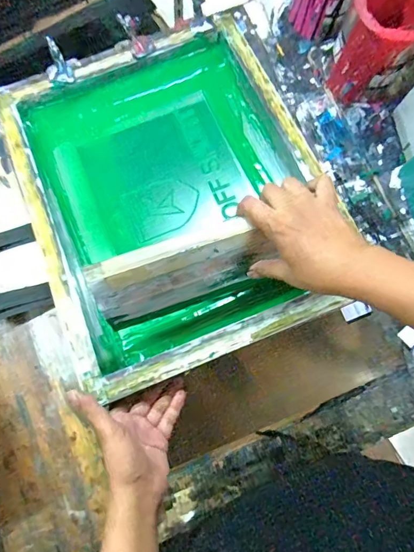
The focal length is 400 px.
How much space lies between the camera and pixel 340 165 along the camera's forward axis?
658 millimetres

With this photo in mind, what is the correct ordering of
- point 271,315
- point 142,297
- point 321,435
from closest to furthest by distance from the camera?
point 142,297, point 271,315, point 321,435

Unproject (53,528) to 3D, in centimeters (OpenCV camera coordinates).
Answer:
(-21.5, 35.2, 56.4)

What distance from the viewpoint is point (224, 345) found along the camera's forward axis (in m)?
0.494

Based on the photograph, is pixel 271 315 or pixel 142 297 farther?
pixel 271 315

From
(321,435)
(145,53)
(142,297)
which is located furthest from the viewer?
(145,53)

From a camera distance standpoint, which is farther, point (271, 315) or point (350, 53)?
point (350, 53)

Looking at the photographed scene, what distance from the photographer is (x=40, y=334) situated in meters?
0.613

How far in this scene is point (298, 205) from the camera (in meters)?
0.413

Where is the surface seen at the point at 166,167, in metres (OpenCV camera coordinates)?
(-0.064, -0.171, 0.630)

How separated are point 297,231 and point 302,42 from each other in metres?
0.471

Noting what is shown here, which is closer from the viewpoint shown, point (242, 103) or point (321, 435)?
point (321, 435)

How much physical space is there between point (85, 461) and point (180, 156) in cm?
47.5

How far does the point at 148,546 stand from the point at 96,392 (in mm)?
169

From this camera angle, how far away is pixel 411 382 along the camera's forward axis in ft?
1.971

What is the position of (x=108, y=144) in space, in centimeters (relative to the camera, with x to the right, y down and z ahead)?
(-16.0, -21.2, 64.6)

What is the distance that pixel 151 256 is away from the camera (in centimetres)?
41.2

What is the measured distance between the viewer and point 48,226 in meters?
0.549

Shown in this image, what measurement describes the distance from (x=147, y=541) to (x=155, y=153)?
514mm

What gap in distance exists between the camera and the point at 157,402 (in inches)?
20.20

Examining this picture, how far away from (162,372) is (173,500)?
0.213 m

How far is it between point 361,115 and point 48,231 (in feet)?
1.712

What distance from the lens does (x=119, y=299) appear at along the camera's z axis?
0.431 metres
